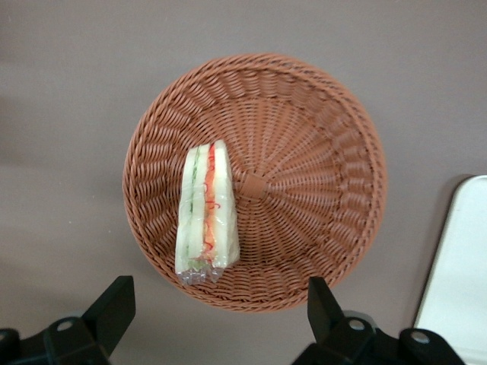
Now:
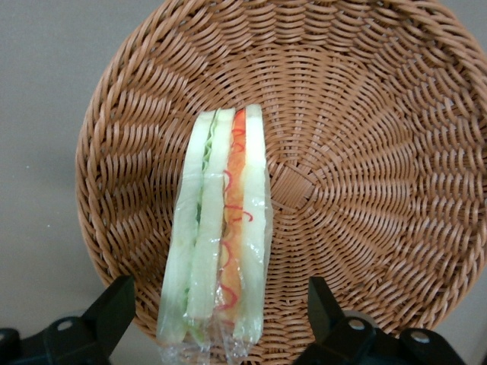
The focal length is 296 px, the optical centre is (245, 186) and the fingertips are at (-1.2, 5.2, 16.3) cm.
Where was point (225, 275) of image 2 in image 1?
[206, 236]
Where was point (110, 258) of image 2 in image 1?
[149, 242]
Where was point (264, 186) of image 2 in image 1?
[226, 188]
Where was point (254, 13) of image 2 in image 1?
[210, 88]
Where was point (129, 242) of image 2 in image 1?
[158, 233]
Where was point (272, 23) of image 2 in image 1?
[223, 89]
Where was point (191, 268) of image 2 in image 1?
[188, 235]
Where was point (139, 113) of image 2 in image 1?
[154, 155]
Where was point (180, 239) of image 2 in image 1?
[182, 222]
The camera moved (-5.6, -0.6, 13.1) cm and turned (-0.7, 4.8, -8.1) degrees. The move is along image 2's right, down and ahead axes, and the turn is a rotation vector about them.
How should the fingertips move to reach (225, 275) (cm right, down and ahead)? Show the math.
Match in image 1: (206, 236)
Lens distortion: small
Corrected for the turn = (206, 236) rotated by (0.7, -4.8, 8.1) degrees = (174, 225)
Parallax in x = 174 - 225 = -51 px
Pixels from centre = 174 - 245 = -71 px
Depth = (focal length * move right - pixels from centre * move ahead) / parallax = (296 * (-5.6) - (-71) * 13.1) / (-51) = (-1657.6 - (-930.1)) / (-51) = -727.5 / (-51) = 14.3 cm
Right of the camera = (x - centre x) * depth / focal length = (225 - 245) * 14.3 / 296 = -1.0 cm
Down from the camera = (y - centre y) * depth / focal length = (275 - 186) * 14.3 / 296 = 4.3 cm
From the fingertips = (right, down, depth) - fingertips = (-1.0, 4.3, 14.3) - (-1.2, 5.2, 16.3) = (0.2, -0.9, -2.0) cm
Between the fingers? maybe
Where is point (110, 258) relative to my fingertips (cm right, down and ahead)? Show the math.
Match in image 1: (149, 242)
Lens distortion: small
Corrected for the turn = (149, 242) rotated by (0.7, -4.8, 8.1) degrees = (114, 224)
Parallax in y = 224 - 258 = -34 px
Pixels from centre = 224 - 186 = 38 px
Depth = (focal length * move down - pixels from centre * move ahead) / parallax = (296 * (-0.6) - 38 * 13.1) / (-34) = (-177.6 - 497.8) / (-34) = -675.4 / (-34) = 19.9 cm
Right of the camera = (x - centre x) * depth / focal length = (110 - 245) * 19.9 / 296 = -9.1 cm
Down from the camera = (y - centre y) * depth / focal length = (258 - 186) * 19.9 / 296 = 4.8 cm
From the fingertips = (right, down, depth) - fingertips = (-9.1, 4.8, 19.9) - (-1.2, 5.2, 16.3) = (-7.9, -0.4, 3.6) cm
Between the fingers? no
